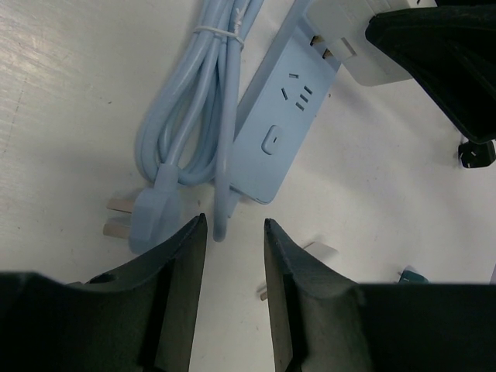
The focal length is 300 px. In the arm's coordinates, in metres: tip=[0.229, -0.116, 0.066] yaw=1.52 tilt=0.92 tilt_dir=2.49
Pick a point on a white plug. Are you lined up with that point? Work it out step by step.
White plug: pixel (342, 19)
Spot straight below the gripper: (219, 217)
Offset right in the picture ≈ 0.058 m
Offset up in the picture ≈ 0.103 m
Picture right, in the arm's axes = (cos(yaw), sin(yaw)) = (cos(1.52), sin(1.52)) = (0.051, 0.999)
Picture up, in the arm's axes = (-sin(yaw), cos(yaw)) = (-0.999, 0.051)
Move = offset right × picture right + offset up × picture up = 0.058 × (0.051, 0.999) + 0.103 × (-0.999, 0.051) = (-0.100, 0.063) m
Goal = tip + move = (0.229, -0.116) + (-0.100, 0.063) = (0.129, -0.053) m
Distance to move = √((-0.100)² + 0.063²) = 0.118 m
Lined up (within 0.02 m)? 0.118 ≥ 0.02, so no
